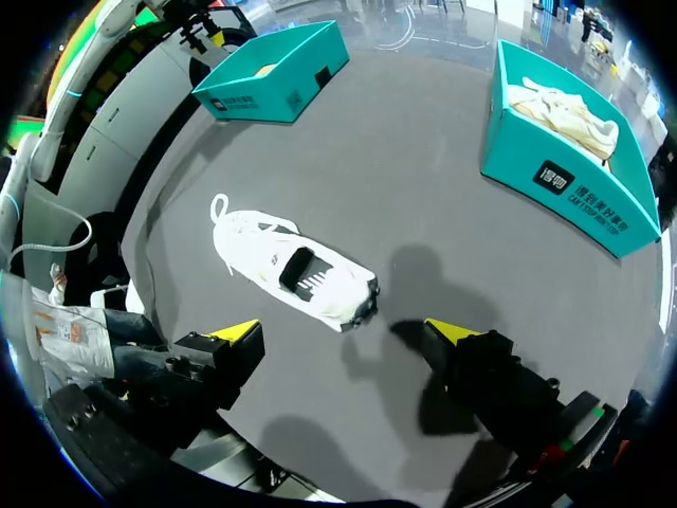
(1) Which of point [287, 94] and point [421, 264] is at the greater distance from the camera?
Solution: Point [287, 94].
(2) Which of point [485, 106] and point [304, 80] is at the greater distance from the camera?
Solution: Point [304, 80].
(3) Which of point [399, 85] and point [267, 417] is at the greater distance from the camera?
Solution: Point [399, 85].
